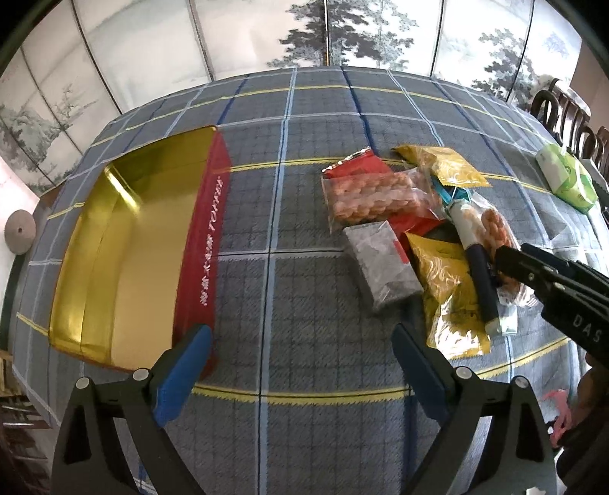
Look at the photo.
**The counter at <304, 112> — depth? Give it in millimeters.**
~298 millimeters

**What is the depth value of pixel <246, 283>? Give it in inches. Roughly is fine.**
~7 inches

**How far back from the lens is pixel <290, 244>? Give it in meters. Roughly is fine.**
~0.19 meters

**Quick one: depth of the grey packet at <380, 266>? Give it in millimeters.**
~150 millimeters

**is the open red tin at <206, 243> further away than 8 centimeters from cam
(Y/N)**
Y

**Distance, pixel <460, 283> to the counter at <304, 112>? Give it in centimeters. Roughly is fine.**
~29 centimeters

